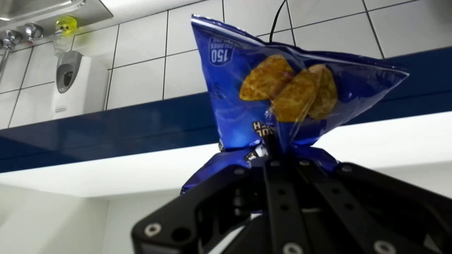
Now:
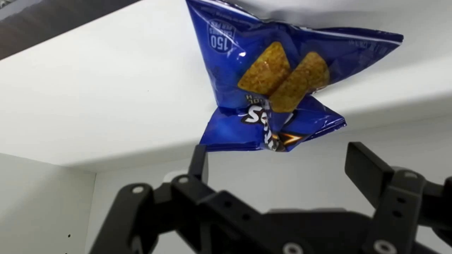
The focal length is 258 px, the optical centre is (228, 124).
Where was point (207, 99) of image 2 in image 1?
hidden
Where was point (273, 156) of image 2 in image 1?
hidden
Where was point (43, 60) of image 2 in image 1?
[133, 159]
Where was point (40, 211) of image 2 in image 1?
[70, 237]
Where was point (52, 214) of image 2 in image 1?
[78, 239]
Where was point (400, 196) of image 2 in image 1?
on the gripper
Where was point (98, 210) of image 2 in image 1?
[111, 233]
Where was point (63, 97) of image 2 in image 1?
[128, 170]
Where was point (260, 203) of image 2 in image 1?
hidden
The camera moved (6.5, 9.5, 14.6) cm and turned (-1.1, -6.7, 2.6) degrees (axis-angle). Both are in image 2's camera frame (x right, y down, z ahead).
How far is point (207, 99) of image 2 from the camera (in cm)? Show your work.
Same point in image 1: hidden, so can't triangulate
Estimated depth ≈ 27.5 cm
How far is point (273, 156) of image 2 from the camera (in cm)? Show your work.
Same point in image 1: hidden, so can't triangulate
Estimated depth ≈ 40.9 cm
